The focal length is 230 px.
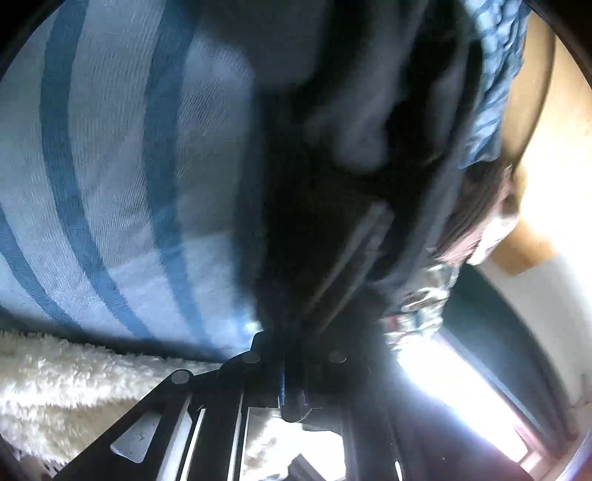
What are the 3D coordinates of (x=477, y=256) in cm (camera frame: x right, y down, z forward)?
(67.6, 0.9, 63.9)

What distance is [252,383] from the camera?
76 mm

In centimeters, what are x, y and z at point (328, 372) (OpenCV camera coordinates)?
(1.3, 4.4, 7.7)

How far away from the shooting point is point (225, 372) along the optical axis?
0.245ft

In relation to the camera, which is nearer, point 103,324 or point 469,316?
point 103,324

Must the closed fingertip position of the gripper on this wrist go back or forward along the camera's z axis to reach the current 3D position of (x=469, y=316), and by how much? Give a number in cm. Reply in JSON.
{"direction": "forward", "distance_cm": 67.2}

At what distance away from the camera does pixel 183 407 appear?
55 mm

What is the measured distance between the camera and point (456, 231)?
14.16 inches

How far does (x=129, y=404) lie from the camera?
0.09 m

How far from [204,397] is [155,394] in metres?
0.02

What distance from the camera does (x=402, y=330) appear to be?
59.8 centimetres

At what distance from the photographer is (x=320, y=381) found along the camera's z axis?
0.07 meters

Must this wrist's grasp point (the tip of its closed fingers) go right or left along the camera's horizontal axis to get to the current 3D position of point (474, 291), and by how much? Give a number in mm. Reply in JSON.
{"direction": "right", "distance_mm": 857}

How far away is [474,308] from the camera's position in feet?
2.63

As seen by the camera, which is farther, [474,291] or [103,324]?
[474,291]

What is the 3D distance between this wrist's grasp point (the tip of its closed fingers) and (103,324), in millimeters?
113

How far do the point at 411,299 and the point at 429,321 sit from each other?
147 mm

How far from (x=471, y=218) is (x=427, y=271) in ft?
0.80

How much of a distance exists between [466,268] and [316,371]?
1.14 meters

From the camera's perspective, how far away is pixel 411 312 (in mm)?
587

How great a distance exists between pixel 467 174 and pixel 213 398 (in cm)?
49.3

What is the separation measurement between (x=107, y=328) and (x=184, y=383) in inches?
2.90

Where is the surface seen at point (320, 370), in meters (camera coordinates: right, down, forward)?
(0.011, 0.044, 0.079)
